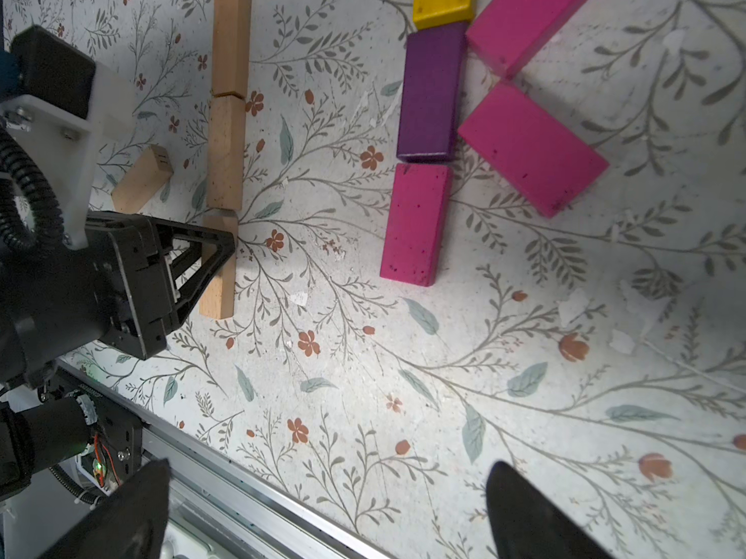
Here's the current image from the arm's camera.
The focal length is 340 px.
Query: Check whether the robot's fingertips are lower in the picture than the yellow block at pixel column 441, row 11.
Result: Yep.
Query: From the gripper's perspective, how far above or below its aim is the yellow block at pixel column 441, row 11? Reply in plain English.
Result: From the hand camera's perspective, the yellow block at pixel column 441, row 11 is offset from the gripper centerline by 0.127 metres up.
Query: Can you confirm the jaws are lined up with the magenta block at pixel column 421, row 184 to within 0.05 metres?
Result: nope
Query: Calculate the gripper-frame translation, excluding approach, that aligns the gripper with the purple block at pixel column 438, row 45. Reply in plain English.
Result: Getting the TCP in line with the purple block at pixel column 438, row 45 takes 0.053 metres right and 0.113 metres up.
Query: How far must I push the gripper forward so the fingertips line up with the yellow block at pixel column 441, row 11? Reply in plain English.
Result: Along the gripper's pointing direction, the yellow block at pixel column 441, row 11 lies ahead of the fingertips by 0.150 metres.
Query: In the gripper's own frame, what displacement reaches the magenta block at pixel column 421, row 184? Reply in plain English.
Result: The fingertips will meet the magenta block at pixel column 421, row 184 after a gripper-frame move of 0.047 metres right, 0.052 metres up and 0.123 metres forward.
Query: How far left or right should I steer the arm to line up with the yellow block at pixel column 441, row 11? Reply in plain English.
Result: Lining my fingers up with the yellow block at pixel column 441, row 11 takes a sideways move of 0.055 metres right.
